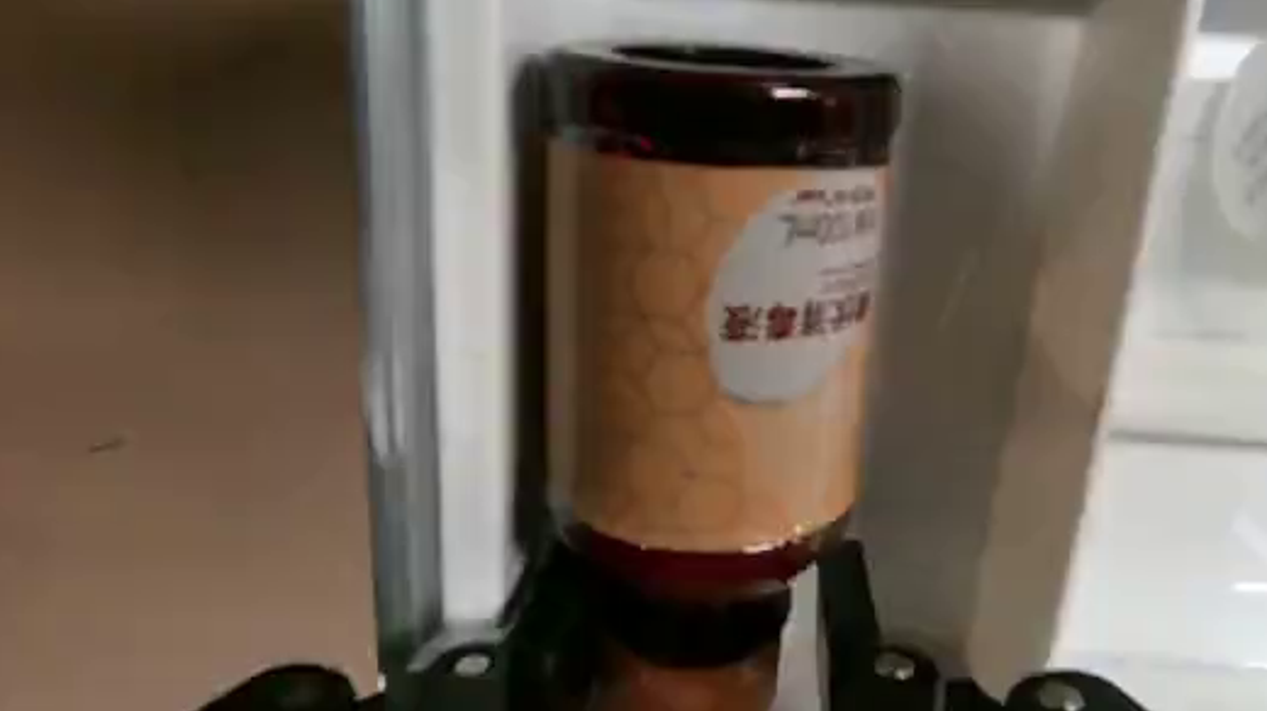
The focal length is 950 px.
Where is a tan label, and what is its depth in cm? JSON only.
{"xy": [705, 286], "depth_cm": 10.9}
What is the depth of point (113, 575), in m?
0.26
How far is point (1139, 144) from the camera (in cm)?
11.9
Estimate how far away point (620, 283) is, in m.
0.11
